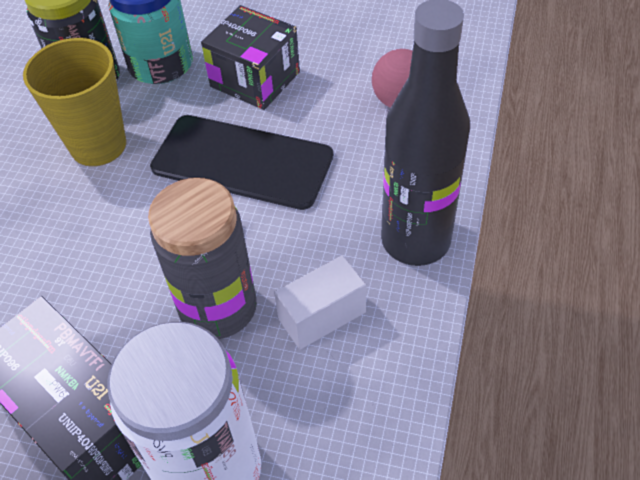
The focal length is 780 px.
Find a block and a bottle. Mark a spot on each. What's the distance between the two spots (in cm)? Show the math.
Block: at (321, 301), depth ≈ 57.9 cm
Bottle: at (426, 142), depth ≈ 53.0 cm
Offset in the image plane ≈ 13.3 cm
Depth offset = 57.9 − 53.0 = 4.9 cm
Straight-line distance = √(offset in the image plane² + depth offset²) = √(13.3² + 4.9²) = 14.2 cm
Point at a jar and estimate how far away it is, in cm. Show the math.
Location: (203, 255)
Edge pixels: (163, 272), (245, 244)
Size in pixels = √((245 − 163)² + (272 − 244)²) = 87 px
Real size ≈ 6.1 cm
Depth = focal length × real size / size in pixels = 780 × 6.1 / 87 = 54.7 cm
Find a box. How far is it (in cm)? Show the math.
Location: (251, 56)
Edge pixels: (206, 36), (296, 75)
Size in pixels = √((296 − 206)² + (75 − 36)²) = 98 px
Real size ≈ 9.9 cm
Depth = focal length × real size / size in pixels = 780 × 9.9 / 98 = 78.8 cm
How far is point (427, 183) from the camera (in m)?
0.560
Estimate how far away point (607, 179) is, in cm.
167.9
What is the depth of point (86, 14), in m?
0.710
